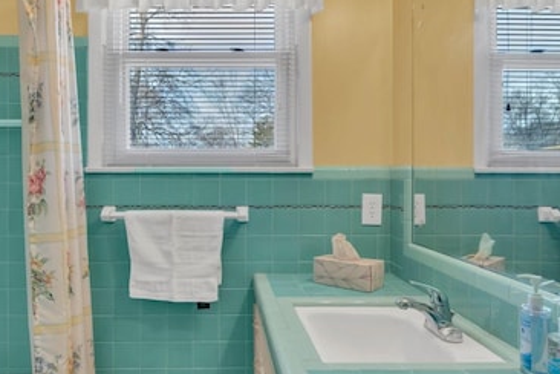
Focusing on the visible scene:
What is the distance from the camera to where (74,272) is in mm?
1790

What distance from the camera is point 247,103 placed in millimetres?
2171

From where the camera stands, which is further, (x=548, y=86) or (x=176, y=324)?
(x=176, y=324)

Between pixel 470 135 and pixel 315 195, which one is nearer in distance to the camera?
pixel 470 135

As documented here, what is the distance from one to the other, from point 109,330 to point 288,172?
3.11 ft

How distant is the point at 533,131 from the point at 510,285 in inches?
14.2

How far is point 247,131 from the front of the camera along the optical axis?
2.17 meters

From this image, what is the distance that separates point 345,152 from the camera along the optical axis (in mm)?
2168

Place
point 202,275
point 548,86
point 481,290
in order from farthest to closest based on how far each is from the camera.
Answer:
point 202,275 > point 481,290 > point 548,86

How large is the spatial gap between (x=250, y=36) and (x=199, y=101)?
337mm

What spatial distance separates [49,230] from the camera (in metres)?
1.69

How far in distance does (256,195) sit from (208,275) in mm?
365

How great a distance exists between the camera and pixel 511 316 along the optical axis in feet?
4.14

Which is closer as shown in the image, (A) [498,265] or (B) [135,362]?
(A) [498,265]

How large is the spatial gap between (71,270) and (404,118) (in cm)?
132

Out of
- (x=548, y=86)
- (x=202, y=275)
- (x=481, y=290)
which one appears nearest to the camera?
(x=548, y=86)

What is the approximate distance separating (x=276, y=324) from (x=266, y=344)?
0.10 metres

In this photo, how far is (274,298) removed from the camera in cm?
172

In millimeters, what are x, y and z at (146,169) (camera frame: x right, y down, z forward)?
(-527, -69, 2091)

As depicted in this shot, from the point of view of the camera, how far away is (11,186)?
2090 millimetres

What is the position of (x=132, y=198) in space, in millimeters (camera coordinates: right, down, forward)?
(-586, 45, 2104)

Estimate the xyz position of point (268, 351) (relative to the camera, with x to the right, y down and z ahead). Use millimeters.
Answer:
(-32, 437, 1422)

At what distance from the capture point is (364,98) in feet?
7.12
